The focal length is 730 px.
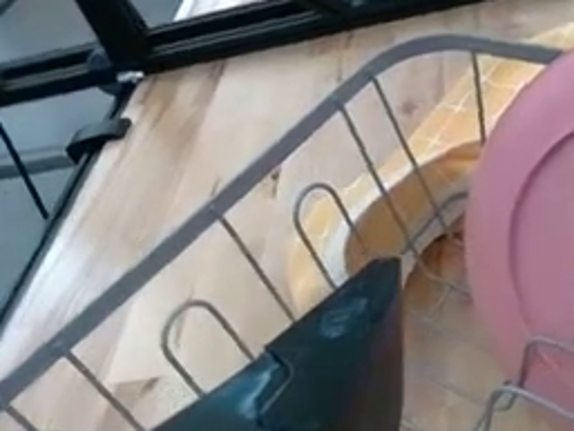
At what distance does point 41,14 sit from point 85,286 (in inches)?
123.23

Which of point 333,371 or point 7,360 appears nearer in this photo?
point 333,371

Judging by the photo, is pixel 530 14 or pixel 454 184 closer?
pixel 454 184

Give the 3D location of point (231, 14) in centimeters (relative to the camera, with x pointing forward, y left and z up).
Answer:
(77.3, 5.5, 21.1)

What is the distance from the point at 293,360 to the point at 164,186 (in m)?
0.55

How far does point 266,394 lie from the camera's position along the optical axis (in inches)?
2.66

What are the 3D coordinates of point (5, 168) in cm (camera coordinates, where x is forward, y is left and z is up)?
(256.6, 89.6, 15.8)

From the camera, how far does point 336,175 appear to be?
21.39 inches

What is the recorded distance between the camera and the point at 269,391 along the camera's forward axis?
6.8 cm

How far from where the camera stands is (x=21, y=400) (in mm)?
487

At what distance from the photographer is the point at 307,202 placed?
53.2 centimetres

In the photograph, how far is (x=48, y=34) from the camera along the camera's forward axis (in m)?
3.19

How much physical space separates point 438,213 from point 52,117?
569 millimetres

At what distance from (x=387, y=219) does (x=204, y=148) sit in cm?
24.2

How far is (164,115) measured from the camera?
70.5 cm

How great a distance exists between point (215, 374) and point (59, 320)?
145 millimetres

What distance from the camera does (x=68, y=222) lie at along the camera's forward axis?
0.62m

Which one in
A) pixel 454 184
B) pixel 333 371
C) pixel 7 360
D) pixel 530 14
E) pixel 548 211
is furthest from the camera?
pixel 530 14

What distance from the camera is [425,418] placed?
1.205 ft

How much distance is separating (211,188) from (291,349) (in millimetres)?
516

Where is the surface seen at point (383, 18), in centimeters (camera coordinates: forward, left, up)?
(69.0, -9.3, 19.0)

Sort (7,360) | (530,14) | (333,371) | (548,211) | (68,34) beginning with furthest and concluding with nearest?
(68,34) → (530,14) → (7,360) → (548,211) → (333,371)
